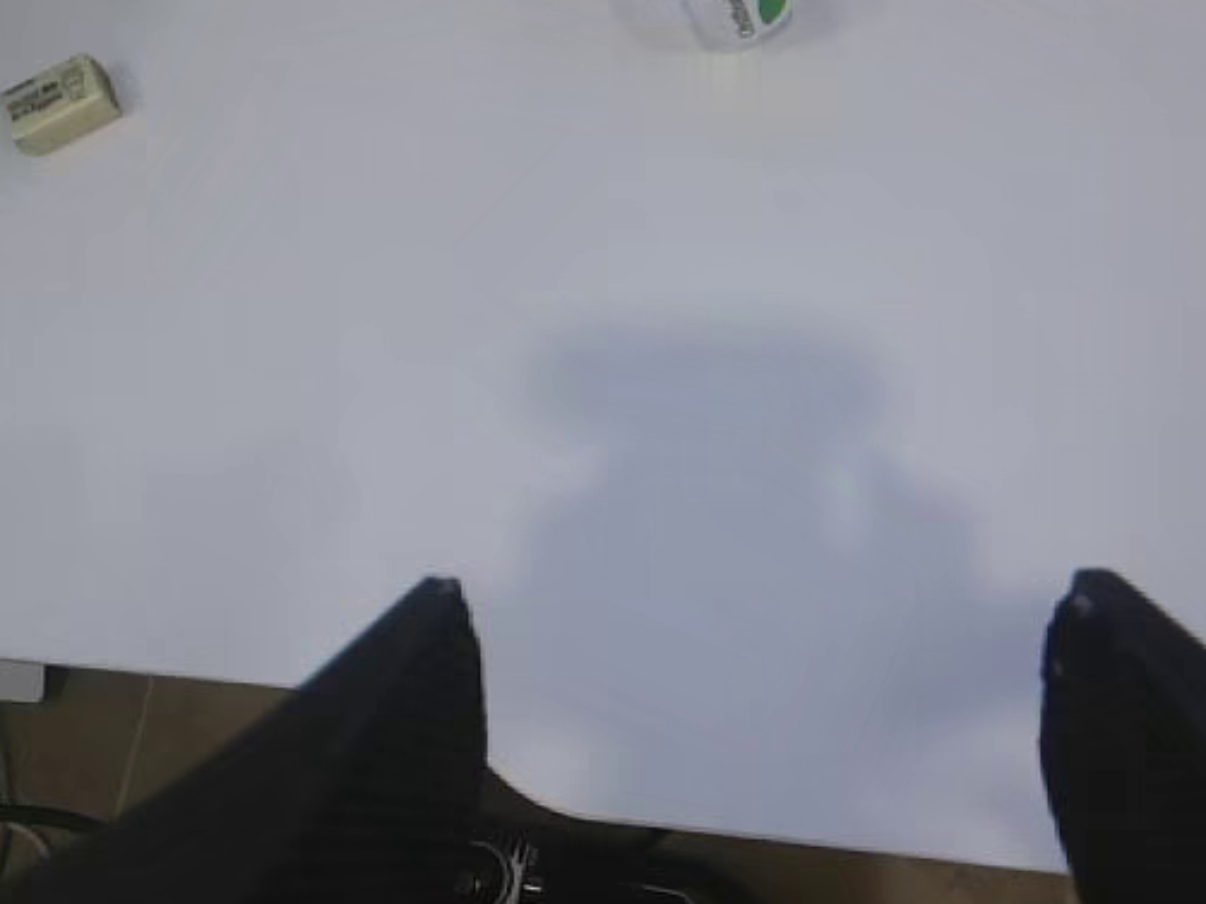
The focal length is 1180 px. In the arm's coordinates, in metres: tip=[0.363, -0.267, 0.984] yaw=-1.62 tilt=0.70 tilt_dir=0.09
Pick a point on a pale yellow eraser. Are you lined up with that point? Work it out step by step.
Pale yellow eraser: pixel (66, 104)
Where the gripper would land if lowered vertically: (831, 649)
Gap right in the picture ~ -0.247 m
Gap up in the picture ~ 0.178 m
Picture right, in the arm's axes = (cos(yaw), sin(yaw)) = (cos(-1.62), sin(-1.62)) = (-0.049, -0.999)
Picture up, in the arm's axes = (-sin(yaw), cos(yaw)) = (0.999, -0.049)
Move = gap right * picture right + gap up * picture up = -0.247 * (-0.049, -0.999) + 0.178 * (0.999, -0.049) = (0.190, 0.238) m
Target = tip + move = (0.363, -0.267) + (0.190, 0.238) = (0.553, -0.029) m
Distance to move = sqrt(0.190**2 + 0.238**2) = 0.305 m
Lined up (within 0.02 m)? 0.305 >= 0.02, so no
